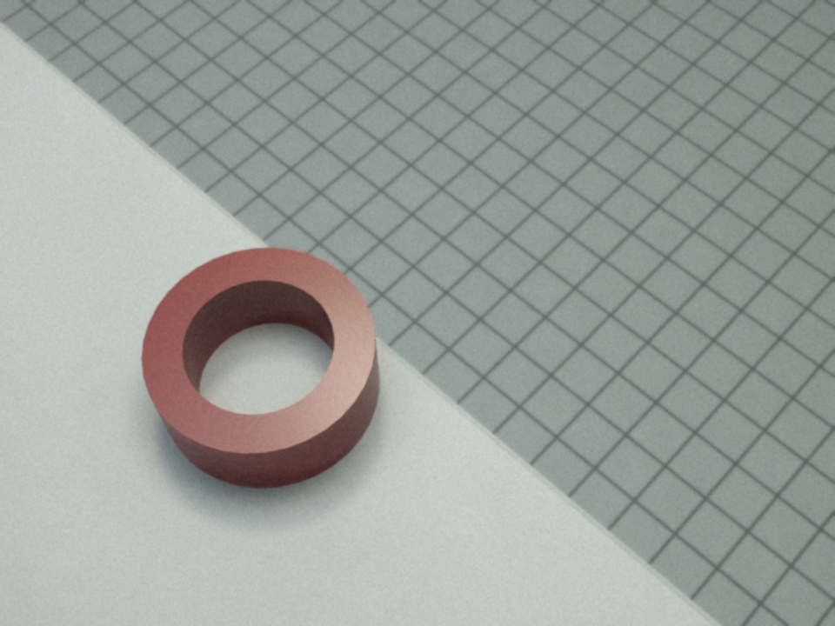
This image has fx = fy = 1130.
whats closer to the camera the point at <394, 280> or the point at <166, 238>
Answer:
point at <166, 238>
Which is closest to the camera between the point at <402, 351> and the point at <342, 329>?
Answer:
point at <342, 329>
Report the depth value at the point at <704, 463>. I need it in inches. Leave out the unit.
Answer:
43.9
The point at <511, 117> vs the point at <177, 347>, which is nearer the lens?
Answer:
point at <177, 347>
